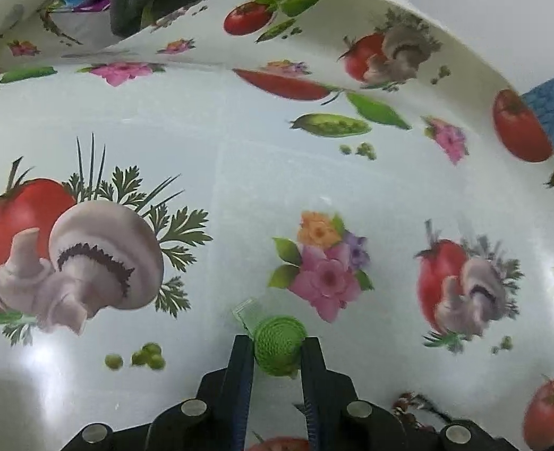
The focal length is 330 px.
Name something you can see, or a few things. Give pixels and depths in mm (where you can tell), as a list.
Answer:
- vegetable-print tablecloth (204,181): 155 mm
- small clear tag (246,312)

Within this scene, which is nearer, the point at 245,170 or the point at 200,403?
the point at 200,403

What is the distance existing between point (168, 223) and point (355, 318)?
0.10 m

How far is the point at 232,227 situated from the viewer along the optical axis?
0.15 metres

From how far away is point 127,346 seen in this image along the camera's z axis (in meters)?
0.12

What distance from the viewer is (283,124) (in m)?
0.18

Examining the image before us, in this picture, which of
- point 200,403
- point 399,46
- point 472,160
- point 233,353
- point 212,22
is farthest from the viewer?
point 212,22

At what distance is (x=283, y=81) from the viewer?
20.1 centimetres

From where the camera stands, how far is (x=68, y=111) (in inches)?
5.66

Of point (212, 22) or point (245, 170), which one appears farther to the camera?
point (212, 22)

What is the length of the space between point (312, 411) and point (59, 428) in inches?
4.27

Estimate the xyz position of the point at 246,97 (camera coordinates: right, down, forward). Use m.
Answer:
(-0.018, -0.075, 0.180)

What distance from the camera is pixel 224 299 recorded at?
0.14 metres

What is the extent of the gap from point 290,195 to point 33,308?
135mm

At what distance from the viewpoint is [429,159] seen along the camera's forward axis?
21.8 centimetres

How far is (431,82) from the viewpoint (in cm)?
27.2

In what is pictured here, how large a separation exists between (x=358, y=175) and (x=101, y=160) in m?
0.14

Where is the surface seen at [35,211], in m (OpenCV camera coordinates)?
(-0.112, -0.010, 0.122)
